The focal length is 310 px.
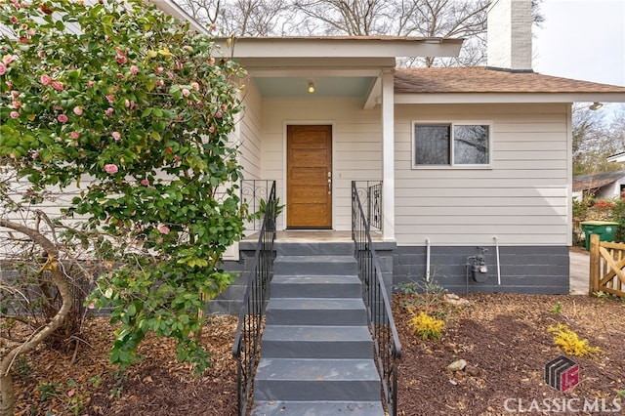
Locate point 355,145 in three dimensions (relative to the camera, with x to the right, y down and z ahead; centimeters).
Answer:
(81, -117, 576)

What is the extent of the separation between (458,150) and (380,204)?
2.06 meters

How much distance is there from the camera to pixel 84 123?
7.35 ft

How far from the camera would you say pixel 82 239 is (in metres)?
2.55

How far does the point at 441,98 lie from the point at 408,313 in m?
3.37

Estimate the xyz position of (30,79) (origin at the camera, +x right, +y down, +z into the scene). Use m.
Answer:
(-2.00, -0.91, 2.19)

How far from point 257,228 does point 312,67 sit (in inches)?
104

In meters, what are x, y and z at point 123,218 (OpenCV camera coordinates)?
(-1.53, 0.08, 2.49)

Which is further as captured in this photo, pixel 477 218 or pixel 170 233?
pixel 477 218

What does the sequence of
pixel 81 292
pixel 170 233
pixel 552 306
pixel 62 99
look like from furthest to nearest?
pixel 552 306
pixel 81 292
pixel 170 233
pixel 62 99

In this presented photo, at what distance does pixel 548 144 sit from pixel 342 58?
4.04 meters

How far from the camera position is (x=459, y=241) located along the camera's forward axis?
5.46 m

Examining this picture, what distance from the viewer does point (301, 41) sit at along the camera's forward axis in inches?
149

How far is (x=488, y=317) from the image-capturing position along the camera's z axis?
429cm

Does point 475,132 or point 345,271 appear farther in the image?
point 475,132

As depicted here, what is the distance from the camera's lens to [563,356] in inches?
127

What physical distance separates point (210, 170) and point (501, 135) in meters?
5.10

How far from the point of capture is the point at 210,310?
4152 mm

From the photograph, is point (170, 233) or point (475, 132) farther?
point (475, 132)

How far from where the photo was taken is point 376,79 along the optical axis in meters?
4.55

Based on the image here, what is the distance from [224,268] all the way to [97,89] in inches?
102

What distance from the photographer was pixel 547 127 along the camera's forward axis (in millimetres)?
5348

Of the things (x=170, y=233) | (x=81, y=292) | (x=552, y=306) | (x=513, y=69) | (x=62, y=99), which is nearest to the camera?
(x=62, y=99)
